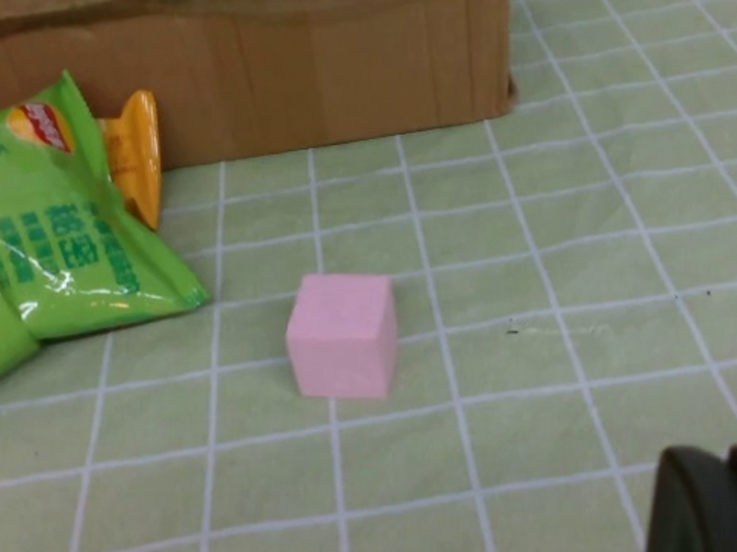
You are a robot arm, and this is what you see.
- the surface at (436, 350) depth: 0.393 m.
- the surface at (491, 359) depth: 0.385 m.
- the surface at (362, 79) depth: 0.482 m.
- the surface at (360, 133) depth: 0.508 m.
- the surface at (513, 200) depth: 0.462 m.
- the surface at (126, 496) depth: 0.354 m.
